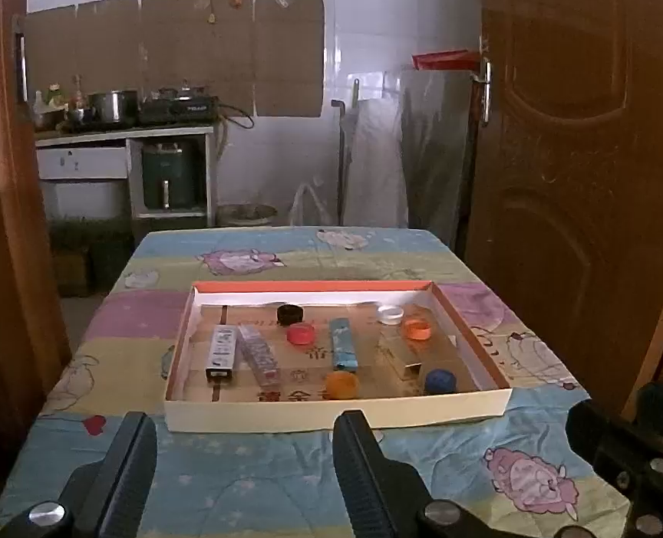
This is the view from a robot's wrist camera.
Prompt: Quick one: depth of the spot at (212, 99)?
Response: 174.4 centimeters.

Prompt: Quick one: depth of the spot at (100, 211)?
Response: 200.5 centimeters.

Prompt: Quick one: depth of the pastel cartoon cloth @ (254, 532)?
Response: 27.2 centimeters.

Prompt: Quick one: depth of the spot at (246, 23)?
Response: 206.1 centimeters.

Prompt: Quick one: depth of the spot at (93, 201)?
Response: 198.5 centimeters.

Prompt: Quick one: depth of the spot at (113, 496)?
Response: 7.7 centimeters.

